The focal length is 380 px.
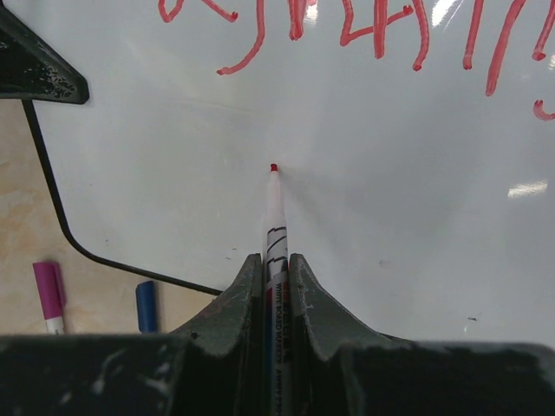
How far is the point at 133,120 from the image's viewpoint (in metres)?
0.189

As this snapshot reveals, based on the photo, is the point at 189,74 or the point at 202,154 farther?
the point at 202,154

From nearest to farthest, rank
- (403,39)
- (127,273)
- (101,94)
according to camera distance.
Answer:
(403,39) < (101,94) < (127,273)

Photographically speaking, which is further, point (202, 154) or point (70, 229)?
point (70, 229)

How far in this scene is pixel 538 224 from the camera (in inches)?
6.64

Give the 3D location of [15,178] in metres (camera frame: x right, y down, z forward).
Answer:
(-0.202, -0.023, 0.293)

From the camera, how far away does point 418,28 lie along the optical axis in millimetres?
135

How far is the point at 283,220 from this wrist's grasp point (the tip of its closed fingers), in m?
0.018

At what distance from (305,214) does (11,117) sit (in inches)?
10.17

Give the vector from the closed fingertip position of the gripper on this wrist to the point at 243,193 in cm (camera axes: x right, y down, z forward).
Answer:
(-1.9, -2.9, 5.1)

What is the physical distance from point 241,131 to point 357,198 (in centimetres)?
6.5

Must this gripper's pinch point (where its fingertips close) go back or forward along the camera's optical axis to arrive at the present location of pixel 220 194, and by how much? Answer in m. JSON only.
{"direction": "forward", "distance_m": 0.056}

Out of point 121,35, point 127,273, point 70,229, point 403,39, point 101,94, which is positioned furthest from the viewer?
point 127,273

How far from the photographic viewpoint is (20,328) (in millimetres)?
276

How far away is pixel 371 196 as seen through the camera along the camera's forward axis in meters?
0.182

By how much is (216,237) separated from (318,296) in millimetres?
136

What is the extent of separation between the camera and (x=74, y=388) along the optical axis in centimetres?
3.1

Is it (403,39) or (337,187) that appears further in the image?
(337,187)

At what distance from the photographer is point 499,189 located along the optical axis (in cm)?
16.4

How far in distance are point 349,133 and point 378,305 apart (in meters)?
0.113

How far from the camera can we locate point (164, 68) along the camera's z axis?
0.169 metres

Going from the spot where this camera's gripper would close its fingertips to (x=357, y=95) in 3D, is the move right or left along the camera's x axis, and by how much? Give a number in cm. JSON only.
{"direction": "right", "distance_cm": 3.2}

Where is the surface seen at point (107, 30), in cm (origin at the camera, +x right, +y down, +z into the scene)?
(-7.4, -7.7, 16.5)

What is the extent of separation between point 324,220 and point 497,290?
0.101m

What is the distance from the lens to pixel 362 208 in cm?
18.7

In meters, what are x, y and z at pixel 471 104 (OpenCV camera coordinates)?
(0.077, -0.041, 0.146)

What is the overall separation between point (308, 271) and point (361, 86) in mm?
83
